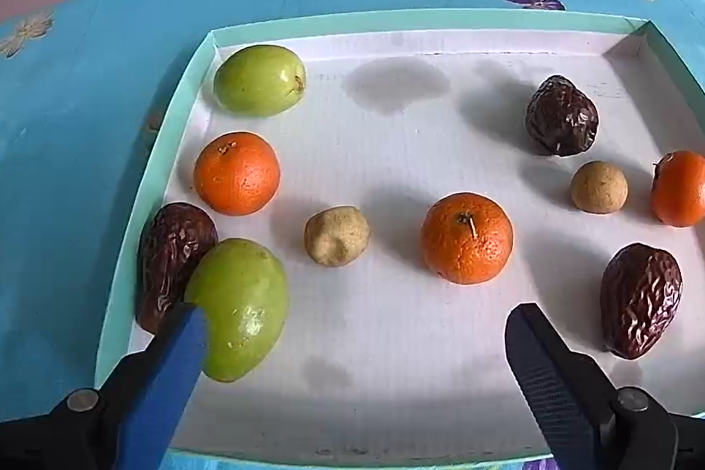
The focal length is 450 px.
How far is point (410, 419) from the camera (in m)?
0.149
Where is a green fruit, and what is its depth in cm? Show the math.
Position in the image: (239, 282)
Opposite edges: (222, 241), (255, 366)
Size in pixels = sqrt((255 - 222)^2 + (366 - 241)^2) = 129 px
True size ≈ 4.7 cm
Distance from the camera = focal length * true size / size in pixels = 450 * 4.7 / 129 = 16.4 cm
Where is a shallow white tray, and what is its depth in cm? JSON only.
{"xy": [386, 368], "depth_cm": 16.1}
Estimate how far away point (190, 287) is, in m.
0.155
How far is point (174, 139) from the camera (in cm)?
21.8
